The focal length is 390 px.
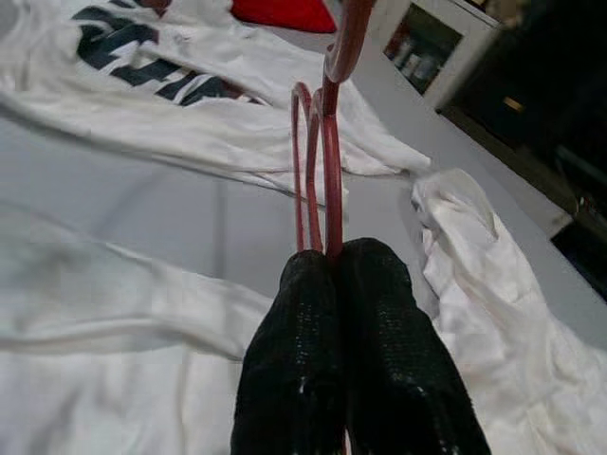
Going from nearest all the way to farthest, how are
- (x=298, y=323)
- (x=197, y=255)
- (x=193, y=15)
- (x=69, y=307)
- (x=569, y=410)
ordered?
(x=298, y=323), (x=69, y=307), (x=197, y=255), (x=569, y=410), (x=193, y=15)

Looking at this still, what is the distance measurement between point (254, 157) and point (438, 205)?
0.215 meters

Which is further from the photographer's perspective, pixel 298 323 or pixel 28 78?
pixel 28 78

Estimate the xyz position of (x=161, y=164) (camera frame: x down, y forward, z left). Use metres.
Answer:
(-0.048, 0.311, 0.114)

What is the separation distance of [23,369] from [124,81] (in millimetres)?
271

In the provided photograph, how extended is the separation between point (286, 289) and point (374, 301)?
0.017 metres

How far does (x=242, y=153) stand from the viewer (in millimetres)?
347

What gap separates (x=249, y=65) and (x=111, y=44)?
0.612 ft

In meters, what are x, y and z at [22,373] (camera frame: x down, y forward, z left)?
(0.065, 0.167, 0.121)

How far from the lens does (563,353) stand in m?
0.377

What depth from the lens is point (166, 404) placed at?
0.171m

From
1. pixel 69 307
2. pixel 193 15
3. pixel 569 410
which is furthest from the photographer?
pixel 193 15

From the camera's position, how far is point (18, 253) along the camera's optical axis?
0.670 feet

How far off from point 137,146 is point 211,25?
1.114ft

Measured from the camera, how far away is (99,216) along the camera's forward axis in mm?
246

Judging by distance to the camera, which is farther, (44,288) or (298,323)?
(44,288)

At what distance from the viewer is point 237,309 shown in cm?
22.9

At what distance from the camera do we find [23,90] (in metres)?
0.276

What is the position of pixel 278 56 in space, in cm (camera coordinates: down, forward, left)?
(-26.3, 60.7, 3.9)

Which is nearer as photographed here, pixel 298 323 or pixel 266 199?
pixel 298 323

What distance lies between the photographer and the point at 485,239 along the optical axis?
39.8 centimetres

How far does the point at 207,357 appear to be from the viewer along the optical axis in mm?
202

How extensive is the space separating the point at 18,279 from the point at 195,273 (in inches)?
3.62
